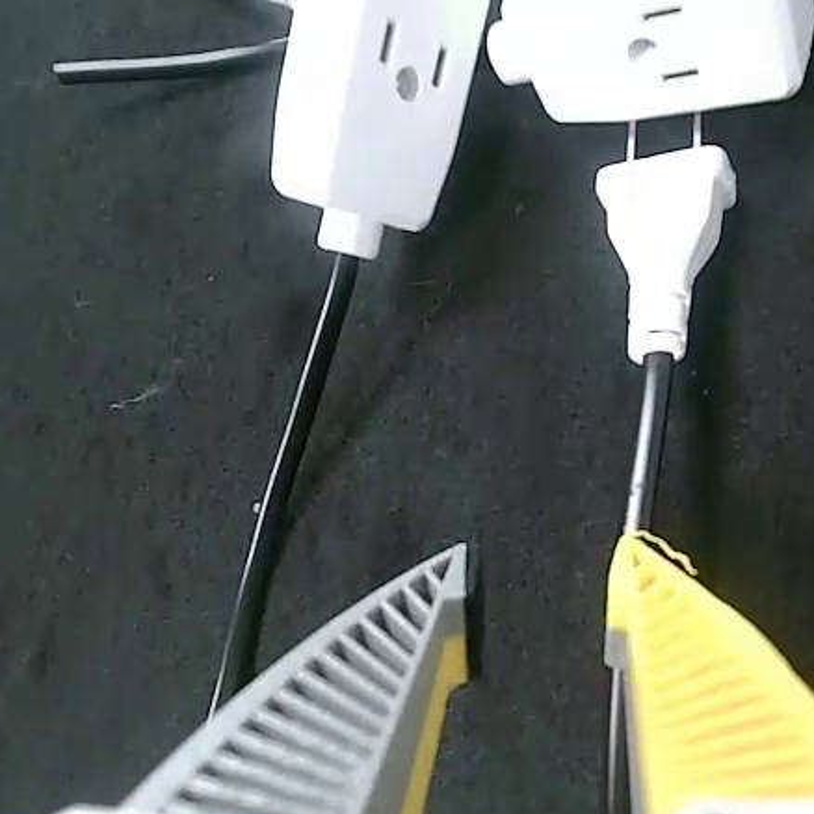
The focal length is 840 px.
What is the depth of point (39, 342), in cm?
22.0
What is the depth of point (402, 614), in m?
0.114
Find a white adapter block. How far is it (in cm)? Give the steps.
Position in the image: (603, 60)
Opposite edges: (491, 61), (807, 61)
Span in the image = 807 - 491 = 316 px
Physical span ~ 5.8 cm
Depth = focal length * physical span / span in the image = 840 * 5.8 / 316 = 15.4 cm
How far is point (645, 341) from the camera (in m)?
0.150
